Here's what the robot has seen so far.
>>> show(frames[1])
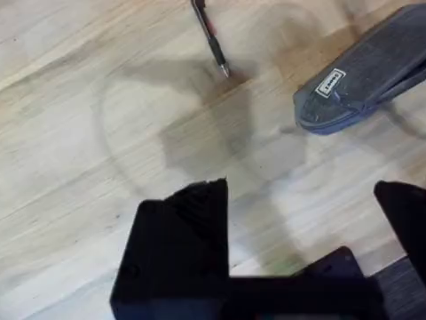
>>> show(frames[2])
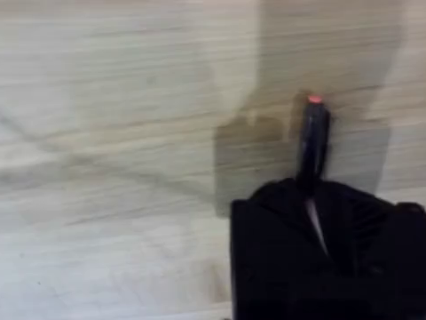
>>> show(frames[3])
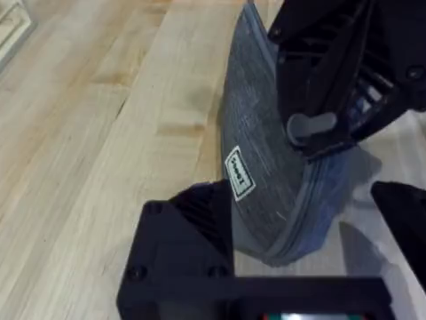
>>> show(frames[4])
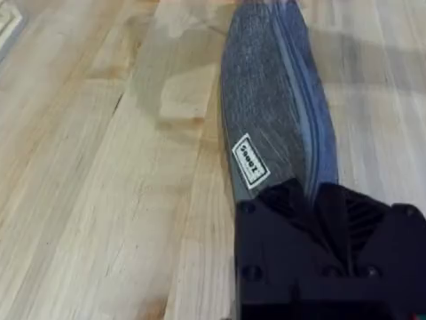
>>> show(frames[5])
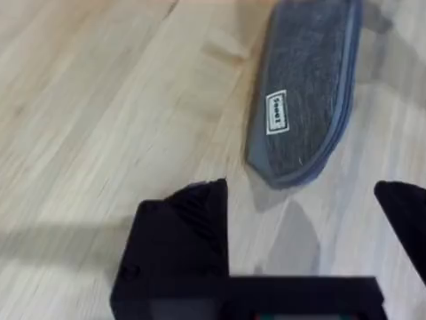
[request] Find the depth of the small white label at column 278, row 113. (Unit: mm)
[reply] 281 millimeters
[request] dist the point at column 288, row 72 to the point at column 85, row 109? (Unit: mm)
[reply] 181 millimeters
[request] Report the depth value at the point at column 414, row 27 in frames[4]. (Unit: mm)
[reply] 383 millimeters
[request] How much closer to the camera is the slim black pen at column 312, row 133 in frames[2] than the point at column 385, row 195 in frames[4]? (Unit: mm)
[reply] 70 millimeters
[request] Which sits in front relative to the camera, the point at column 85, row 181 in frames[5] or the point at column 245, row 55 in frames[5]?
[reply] The point at column 85, row 181 in frames[5]
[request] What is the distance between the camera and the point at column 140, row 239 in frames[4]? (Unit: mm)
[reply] 249 millimeters
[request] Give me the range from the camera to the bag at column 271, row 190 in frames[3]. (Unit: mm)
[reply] 209 millimeters
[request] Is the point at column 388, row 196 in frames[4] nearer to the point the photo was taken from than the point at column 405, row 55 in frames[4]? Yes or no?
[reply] Yes
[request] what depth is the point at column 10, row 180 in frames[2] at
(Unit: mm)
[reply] 201 millimeters
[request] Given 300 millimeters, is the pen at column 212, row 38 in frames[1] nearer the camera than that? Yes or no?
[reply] No
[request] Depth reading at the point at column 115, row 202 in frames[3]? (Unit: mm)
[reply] 273 millimeters
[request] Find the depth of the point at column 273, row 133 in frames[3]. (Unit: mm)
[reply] 214 millimeters
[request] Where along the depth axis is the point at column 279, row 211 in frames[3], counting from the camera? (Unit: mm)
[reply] 204 millimeters
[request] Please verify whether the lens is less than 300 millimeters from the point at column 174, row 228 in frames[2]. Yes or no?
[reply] Yes
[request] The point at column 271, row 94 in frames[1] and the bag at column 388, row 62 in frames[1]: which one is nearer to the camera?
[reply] The bag at column 388, row 62 in frames[1]
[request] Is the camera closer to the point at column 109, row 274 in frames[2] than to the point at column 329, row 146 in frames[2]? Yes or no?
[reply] No
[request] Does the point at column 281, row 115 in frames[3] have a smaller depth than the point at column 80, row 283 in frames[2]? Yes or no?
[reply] Yes
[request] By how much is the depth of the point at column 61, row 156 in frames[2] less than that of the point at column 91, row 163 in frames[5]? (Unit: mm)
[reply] 75 millimeters
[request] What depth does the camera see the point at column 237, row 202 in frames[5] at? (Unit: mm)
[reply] 294 millimeters
